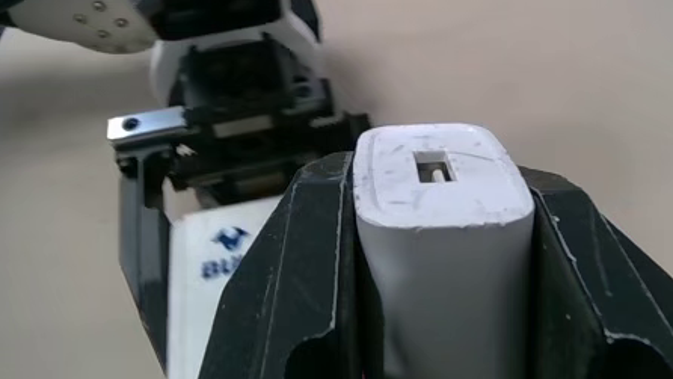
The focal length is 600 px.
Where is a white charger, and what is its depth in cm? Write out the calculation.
Pixel: (439, 258)
Opposite edges: (377, 292), (527, 292)
Size in pixels = 527 - 377 = 150 px
Physical size ≈ 1.8 cm
Depth = focal length × physical size / size in pixels = 600 × 1.8 / 150 = 7.2 cm
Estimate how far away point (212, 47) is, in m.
0.21
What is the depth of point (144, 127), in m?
0.20
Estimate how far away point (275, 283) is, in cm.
6.3
